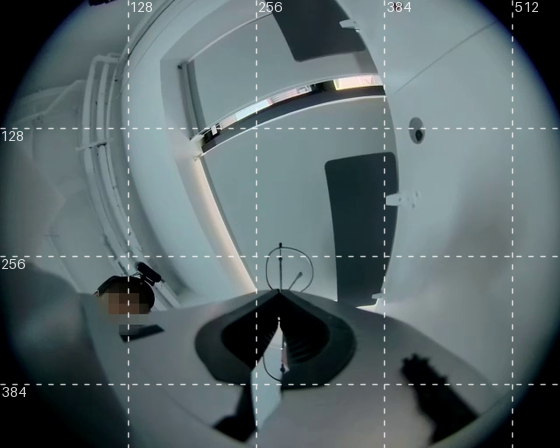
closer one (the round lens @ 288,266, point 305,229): Point 305,229
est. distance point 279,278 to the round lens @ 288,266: 17.6 centimetres
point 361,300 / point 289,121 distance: 103.3 centimetres
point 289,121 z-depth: 53.2 centimetres
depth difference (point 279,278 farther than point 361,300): 36.9 centimetres
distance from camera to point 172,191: 75.0 centimetres
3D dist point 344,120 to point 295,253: 77.5 centimetres
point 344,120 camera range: 46.5 centimetres
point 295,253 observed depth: 84.0 centimetres
